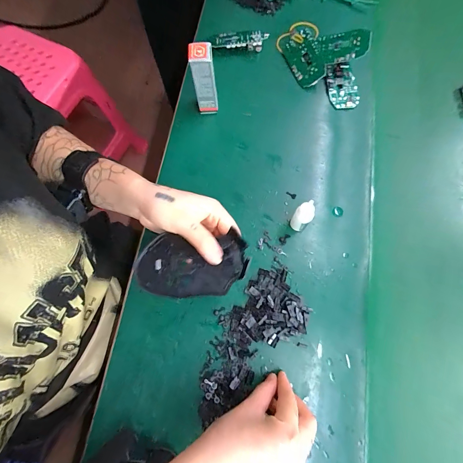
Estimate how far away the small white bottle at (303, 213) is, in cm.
34.6
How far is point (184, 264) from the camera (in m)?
0.284
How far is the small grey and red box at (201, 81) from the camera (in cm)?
38.4
